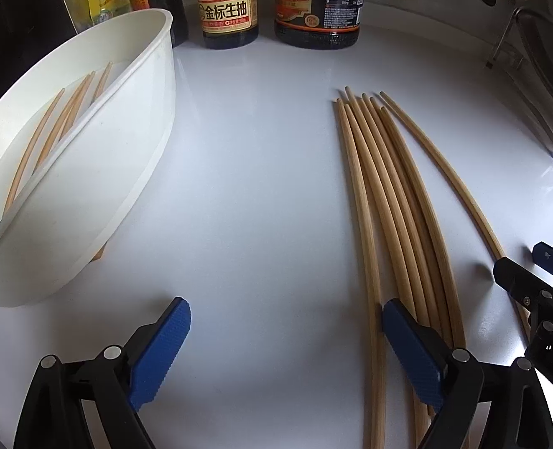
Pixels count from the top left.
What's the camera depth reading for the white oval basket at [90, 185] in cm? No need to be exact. 9
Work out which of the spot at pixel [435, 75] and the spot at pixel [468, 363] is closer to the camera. spot at pixel [468, 363]
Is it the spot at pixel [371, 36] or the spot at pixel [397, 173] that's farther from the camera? spot at pixel [371, 36]
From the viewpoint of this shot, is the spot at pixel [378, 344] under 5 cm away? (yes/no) no
